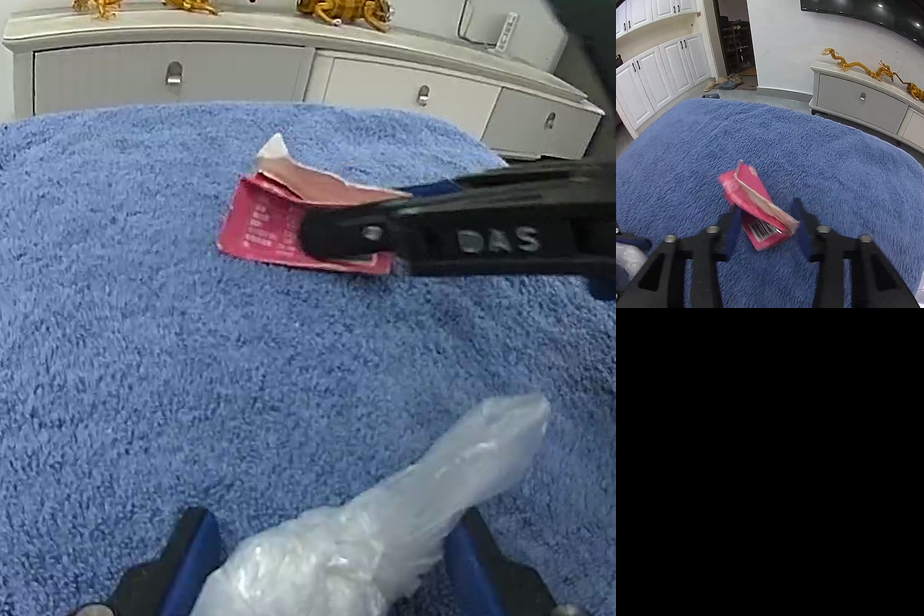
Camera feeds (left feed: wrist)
* **pixel (351, 129) depth from viewpoint (inches):** 13
* **range pixel (429, 384) to pixel (443, 345) (inches):** 1
* **pixel (443, 345) distance from lens (inches):** 8
* **pixel (135, 298) depth estimate (inches):** 7
